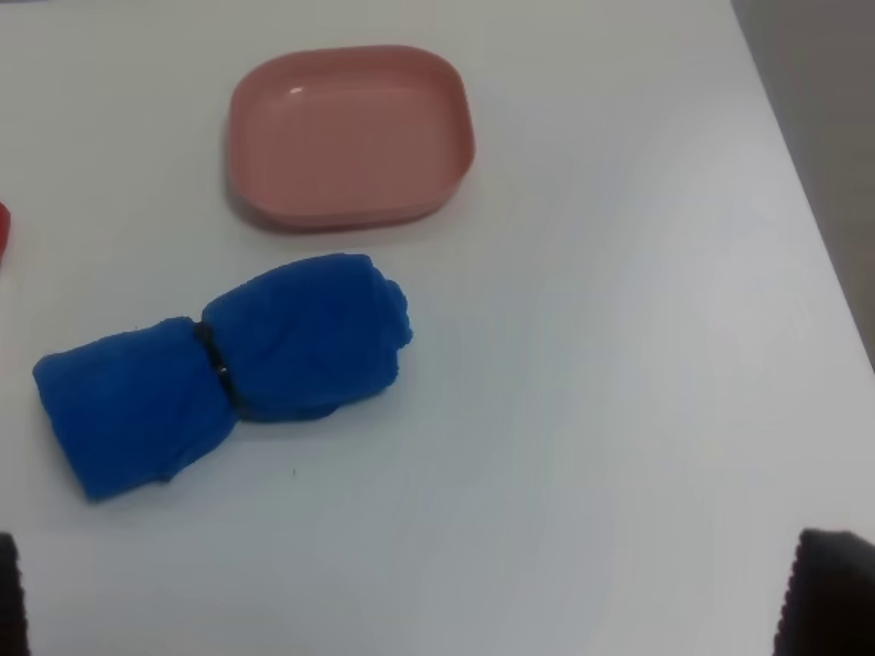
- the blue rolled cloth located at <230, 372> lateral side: Left
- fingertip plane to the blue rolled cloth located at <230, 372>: 0.271 meters
